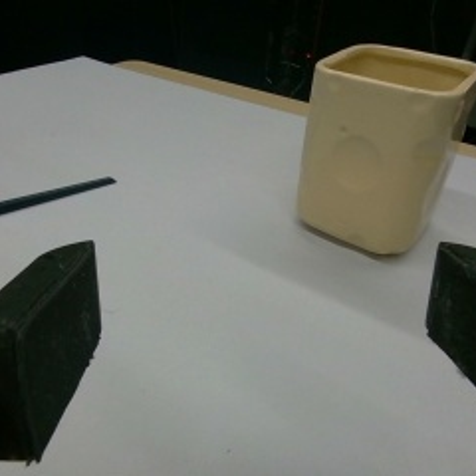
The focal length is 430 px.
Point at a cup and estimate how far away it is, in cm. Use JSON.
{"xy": [389, 145], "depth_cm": 23.2}
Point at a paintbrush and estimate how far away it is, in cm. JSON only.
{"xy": [6, 209], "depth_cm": 30.8}
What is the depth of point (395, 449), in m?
0.179
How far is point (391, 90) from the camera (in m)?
0.218
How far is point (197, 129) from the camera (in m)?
0.439
